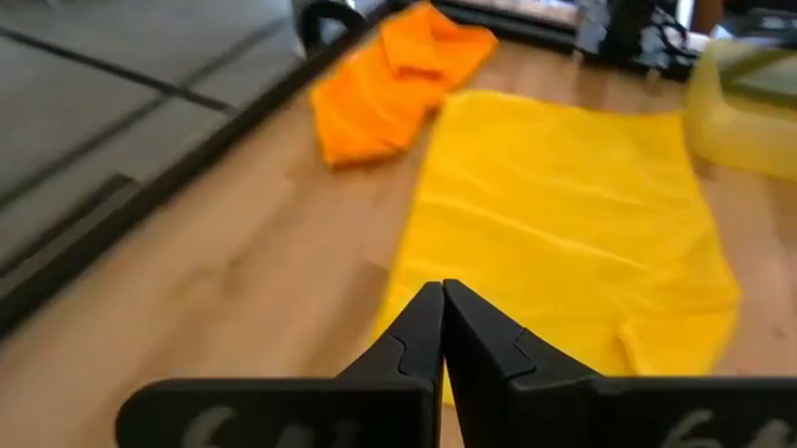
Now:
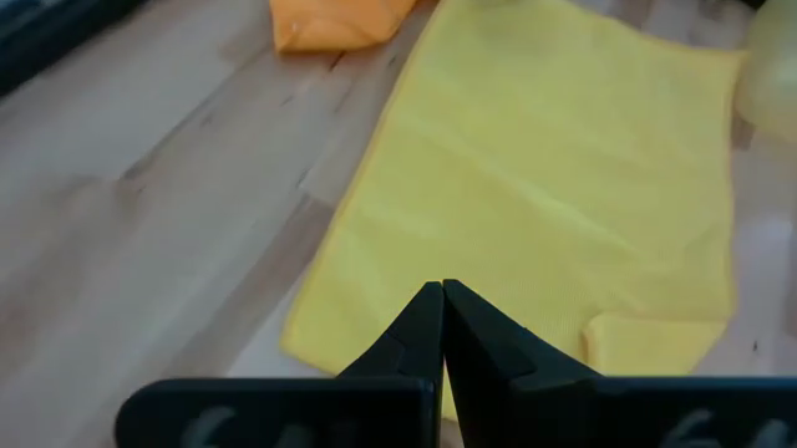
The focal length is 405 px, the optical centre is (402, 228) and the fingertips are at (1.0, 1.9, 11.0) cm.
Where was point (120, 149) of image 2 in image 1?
[221, 249]
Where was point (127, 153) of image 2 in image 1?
[226, 251]
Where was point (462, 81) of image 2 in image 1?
[470, 165]
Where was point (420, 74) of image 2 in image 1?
[437, 163]
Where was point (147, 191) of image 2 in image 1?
[243, 276]
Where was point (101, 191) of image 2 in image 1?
[211, 279]
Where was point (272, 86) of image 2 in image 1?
[326, 193]
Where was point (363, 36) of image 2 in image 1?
[388, 145]
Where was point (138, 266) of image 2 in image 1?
[243, 331]
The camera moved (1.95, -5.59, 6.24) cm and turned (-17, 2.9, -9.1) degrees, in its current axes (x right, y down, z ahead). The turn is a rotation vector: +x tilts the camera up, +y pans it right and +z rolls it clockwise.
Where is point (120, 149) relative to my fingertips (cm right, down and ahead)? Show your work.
Match in image 1: (221, 249)
Lens distortion: small
Corrected for the turn = (221, 249) rotated by (17, -2.9, 9.1) degrees = (197, 93)
Parallax in x = 197 − 120 = 77 px
Pixels from centre = 197 − 402 = -205 px
Depth = (focal length × move right − pixels from centre × move ahead) ÷ parallax = (405 × 1.95 − (-205) × 6.24) ÷ 77 = (789.75 − (-1279.2)) ÷ 77 = 2068.95 ÷ 77 = 26.9 cm
Right of the camera ≈ -19.0 cm
Down from the camera ≈ -5.3 cm
Offset = (right, down, depth) − fingertips = (-19.0, -5.3, 26.9) − (1.0, 1.9, 11.0) = (-20.0, -7.2, 15.9) cm
Would the fingertips close on that exact spot? no
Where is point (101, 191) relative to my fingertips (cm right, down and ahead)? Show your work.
Match in image 1: (211, 279)
Lens distortion: small
Corrected for the turn = (211, 279) rotated by (17, -2.9, 9.1) degrees = (185, 124)
Parallax in x = 185 − 101 = 84 px
Pixels from centre = 185 − 402 = -217 px
Depth = (focal length × move right − pixels from centre × move ahead) ÷ parallax = (405 × 1.95 − (-217) × 6.24) ÷ 84 = (789.75 − (-1354.08)) ÷ 84 = 2143.83 ÷ 84 = 25.5 cm
Right of the camera ≈ -19.2 cm
Down from the camera ≈ -2.4 cm
Offset = (right, down, depth) − fingertips = (-19.2, -2.4, 25.5) − (1.0, 1.9, 11.0) = (-20.2, -4.3, 14.5) cm
Would the fingertips close on that exact spot? no
